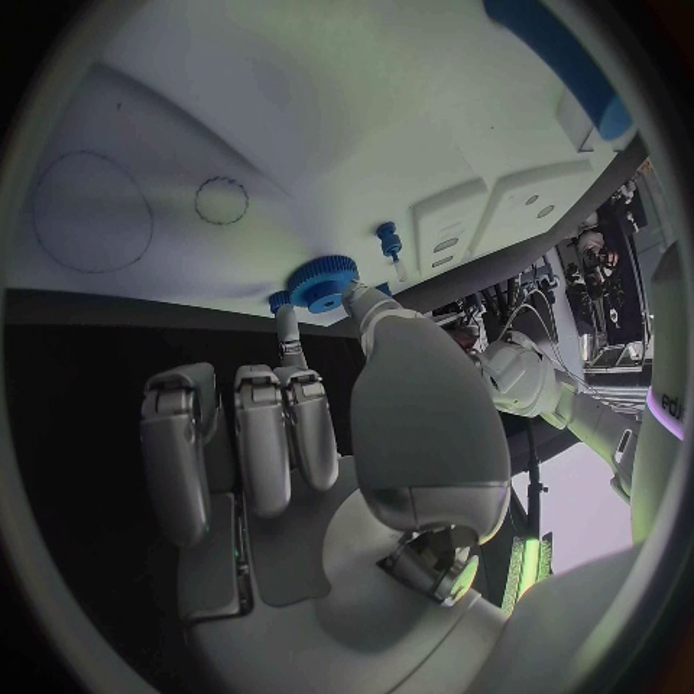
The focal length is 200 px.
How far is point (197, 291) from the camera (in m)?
0.11
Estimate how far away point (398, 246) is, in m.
0.12
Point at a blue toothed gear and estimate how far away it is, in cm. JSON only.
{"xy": [318, 285], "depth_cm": 15.1}
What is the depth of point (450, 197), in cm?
10.0
